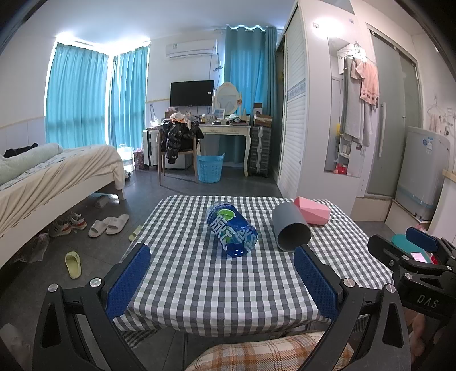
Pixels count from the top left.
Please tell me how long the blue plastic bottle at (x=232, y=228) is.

12.0 centimeters

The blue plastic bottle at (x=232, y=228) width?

6.2 centimeters

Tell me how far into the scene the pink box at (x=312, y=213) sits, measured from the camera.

39.1 centimeters

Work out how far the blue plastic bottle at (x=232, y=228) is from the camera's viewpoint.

30.0 centimeters

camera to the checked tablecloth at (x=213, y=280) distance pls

26.1 centimeters

